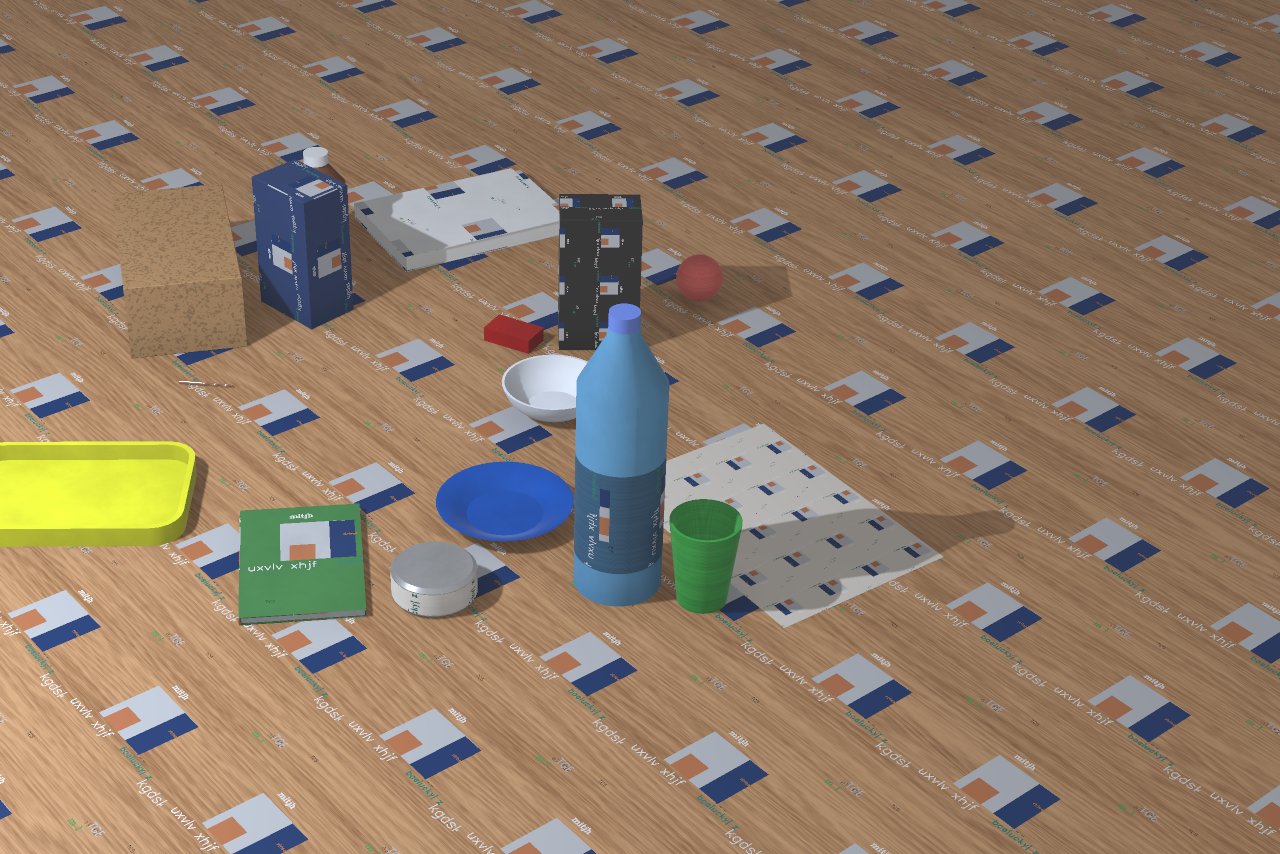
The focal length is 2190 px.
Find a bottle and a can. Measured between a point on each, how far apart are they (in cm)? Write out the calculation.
Bottle: pixel (620, 466), depth ≈ 206.8 cm
Can: pixel (434, 579), depth ≈ 213.0 cm
Offset across the image ≈ 21.3 cm
Depth offset = 213.0 − 206.8 = 6.2 cm
Distance = √(offset across the image² + depth offset²) = √(21.3² + 6.2²) = 22.2 cm
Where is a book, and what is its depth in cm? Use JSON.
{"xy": [460, 218], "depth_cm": 278.1}
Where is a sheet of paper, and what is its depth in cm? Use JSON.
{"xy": [794, 525], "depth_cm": 228.2}
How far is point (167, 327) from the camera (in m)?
2.508
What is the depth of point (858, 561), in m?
2.233
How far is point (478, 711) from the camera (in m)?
2.023
